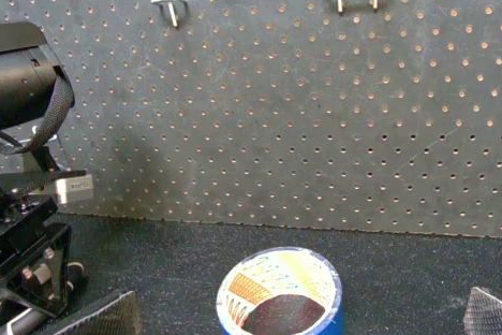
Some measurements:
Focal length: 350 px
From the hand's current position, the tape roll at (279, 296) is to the left.
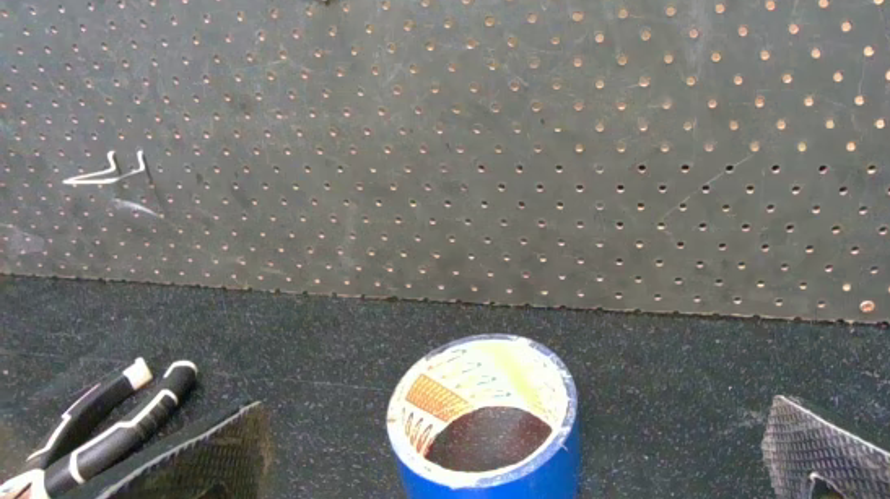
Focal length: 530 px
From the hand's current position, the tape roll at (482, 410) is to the left.
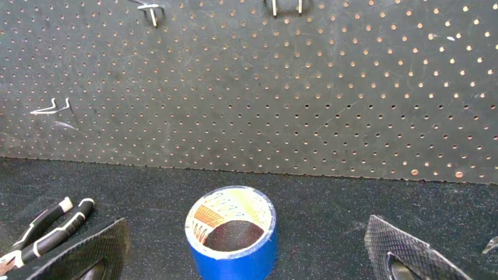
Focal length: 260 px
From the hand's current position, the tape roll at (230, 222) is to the left.
